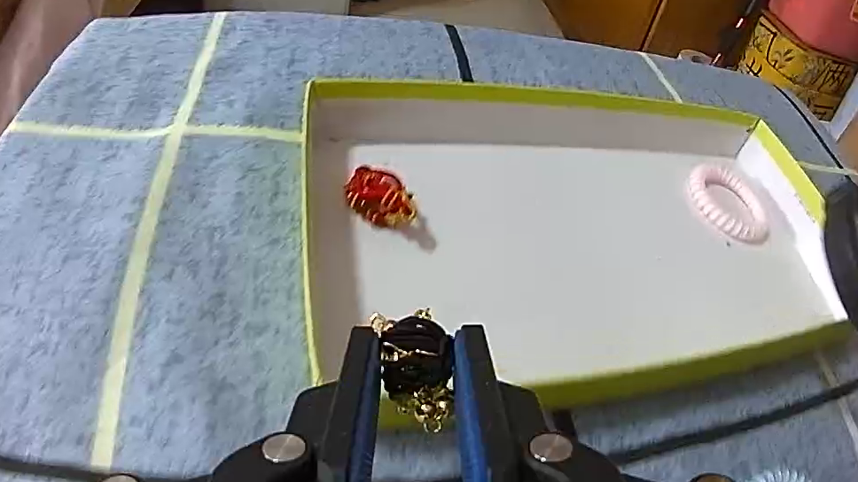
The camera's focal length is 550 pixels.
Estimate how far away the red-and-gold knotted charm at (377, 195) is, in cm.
23.0
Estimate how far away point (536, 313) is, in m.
0.207
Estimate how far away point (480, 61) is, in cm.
33.2
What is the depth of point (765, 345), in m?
0.174
